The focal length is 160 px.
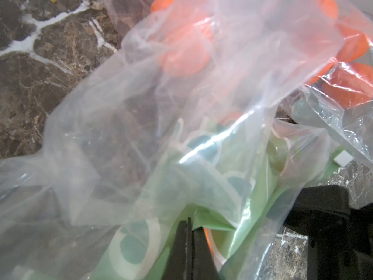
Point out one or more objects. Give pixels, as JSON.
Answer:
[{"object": "orange", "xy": [185, 55]}, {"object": "zip-top bag", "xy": [136, 145]}]

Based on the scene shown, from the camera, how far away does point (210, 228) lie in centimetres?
9.3

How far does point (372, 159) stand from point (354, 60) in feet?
0.424

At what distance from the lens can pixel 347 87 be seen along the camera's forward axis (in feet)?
0.627

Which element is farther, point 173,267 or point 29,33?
point 29,33

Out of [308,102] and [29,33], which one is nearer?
[29,33]

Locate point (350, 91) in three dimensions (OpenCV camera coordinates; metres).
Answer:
(0.205, -0.057, 0.191)

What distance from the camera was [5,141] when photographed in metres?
0.138

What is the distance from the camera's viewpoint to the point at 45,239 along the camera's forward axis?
136 mm

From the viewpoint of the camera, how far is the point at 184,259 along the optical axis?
0.220 ft

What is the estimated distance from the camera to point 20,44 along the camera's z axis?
152 mm

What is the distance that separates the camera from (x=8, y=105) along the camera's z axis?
0.467 ft

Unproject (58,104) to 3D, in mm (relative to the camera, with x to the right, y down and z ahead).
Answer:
(-124, -32, 154)

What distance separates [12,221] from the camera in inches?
5.11

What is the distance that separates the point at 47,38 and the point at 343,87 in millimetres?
340

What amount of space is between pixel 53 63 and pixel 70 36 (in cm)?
3.3

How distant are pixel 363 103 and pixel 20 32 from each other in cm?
39.0

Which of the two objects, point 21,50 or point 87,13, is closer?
point 21,50
